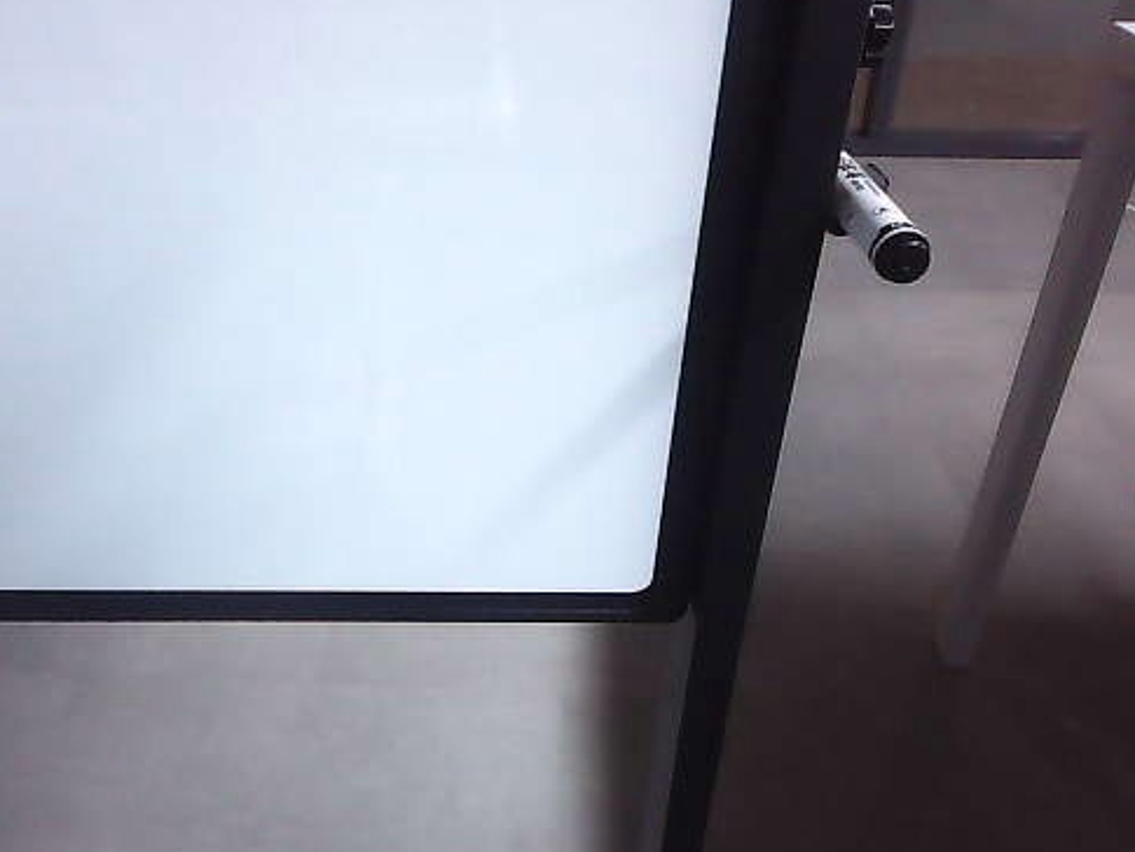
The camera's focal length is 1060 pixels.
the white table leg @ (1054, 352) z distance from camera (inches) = 46.0
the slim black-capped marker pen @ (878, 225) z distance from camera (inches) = 12.5
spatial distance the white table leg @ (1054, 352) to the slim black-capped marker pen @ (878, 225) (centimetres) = 100.2
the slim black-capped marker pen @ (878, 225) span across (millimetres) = 17
